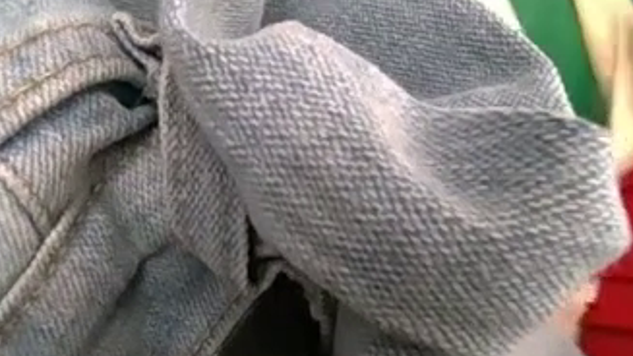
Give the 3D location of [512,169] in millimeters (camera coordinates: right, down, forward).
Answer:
(23, -1, 78)

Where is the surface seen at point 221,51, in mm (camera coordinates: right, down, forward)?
(-12, -16, 78)

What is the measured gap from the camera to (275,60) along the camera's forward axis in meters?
0.077

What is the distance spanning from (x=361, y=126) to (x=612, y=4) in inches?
15.95

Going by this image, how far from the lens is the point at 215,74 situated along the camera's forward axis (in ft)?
0.252

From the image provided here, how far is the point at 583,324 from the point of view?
0.394 meters

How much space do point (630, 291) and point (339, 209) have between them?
14.51 inches

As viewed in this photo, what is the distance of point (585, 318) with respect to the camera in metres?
0.397

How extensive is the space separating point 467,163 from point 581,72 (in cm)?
36.3

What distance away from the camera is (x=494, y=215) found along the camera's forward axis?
7.3 cm

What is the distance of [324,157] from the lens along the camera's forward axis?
0.241 ft

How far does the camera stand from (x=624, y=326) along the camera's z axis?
37.4 cm

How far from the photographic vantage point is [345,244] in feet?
0.240

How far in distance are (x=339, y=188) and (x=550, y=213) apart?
0.077 feet

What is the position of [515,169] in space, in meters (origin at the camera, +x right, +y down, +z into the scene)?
(0.024, -0.001, 0.078)

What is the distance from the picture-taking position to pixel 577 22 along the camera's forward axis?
0.411m
